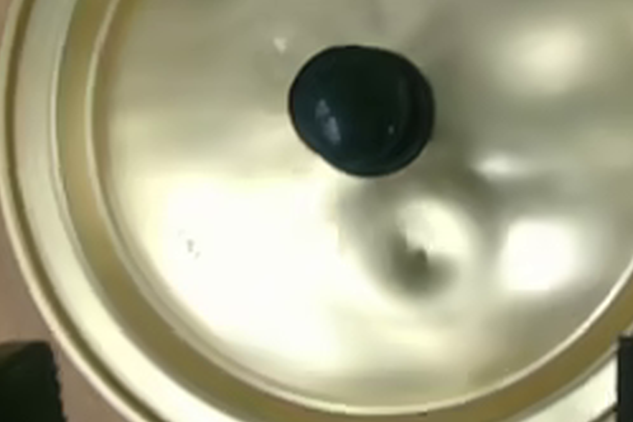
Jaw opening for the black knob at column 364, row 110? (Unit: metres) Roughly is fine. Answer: My estimate is 0.03 metres.
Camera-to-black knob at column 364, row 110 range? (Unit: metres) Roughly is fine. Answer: The camera is 0.19 metres from the black knob at column 364, row 110.
